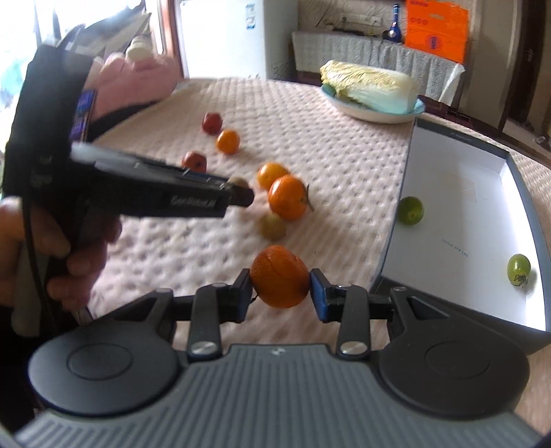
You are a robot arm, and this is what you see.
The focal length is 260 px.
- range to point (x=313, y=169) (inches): 12.6
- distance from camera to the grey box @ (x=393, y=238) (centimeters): 22.4
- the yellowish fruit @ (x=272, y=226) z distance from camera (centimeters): 22.7
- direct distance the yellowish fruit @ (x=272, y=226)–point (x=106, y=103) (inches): 19.7
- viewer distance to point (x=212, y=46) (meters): 1.894
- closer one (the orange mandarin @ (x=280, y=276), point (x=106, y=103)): orange mandarin @ (x=280, y=276)
